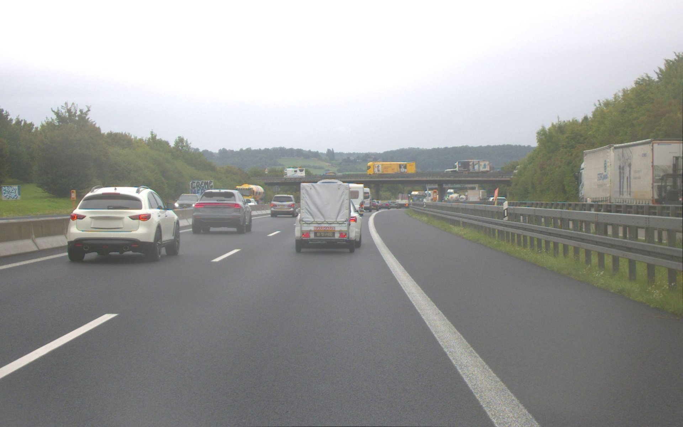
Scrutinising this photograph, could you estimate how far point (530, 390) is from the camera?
946cm

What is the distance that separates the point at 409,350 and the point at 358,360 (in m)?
0.83

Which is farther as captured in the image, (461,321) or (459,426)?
(461,321)

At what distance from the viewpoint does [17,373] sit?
33.6 ft

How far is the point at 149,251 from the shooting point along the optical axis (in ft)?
83.5

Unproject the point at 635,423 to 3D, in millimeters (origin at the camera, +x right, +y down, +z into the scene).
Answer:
(1995, 1435, 8198)

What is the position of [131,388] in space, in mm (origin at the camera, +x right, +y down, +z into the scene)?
(-1603, 1377, 9416)

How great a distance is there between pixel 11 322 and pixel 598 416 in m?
8.16

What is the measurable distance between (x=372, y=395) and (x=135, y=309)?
6973 millimetres

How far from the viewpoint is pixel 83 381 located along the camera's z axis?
970 centimetres

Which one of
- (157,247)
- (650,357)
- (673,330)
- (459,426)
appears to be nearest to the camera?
(459,426)

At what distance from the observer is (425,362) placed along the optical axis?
36.1 feet

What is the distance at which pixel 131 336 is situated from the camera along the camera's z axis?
1271cm

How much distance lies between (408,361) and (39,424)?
397 centimetres

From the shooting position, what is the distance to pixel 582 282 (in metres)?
21.1

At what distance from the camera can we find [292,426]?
798 centimetres

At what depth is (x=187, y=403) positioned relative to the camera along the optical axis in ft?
29.2

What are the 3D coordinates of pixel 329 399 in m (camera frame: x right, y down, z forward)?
(-0.07, 1.41, 9.06)

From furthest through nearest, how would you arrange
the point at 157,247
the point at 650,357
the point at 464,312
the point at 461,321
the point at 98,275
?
the point at 157,247 → the point at 98,275 → the point at 464,312 → the point at 461,321 → the point at 650,357

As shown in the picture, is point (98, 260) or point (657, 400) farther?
point (98, 260)

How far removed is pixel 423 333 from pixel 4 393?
535cm

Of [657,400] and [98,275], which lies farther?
[98,275]

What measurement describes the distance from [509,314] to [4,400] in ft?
26.2
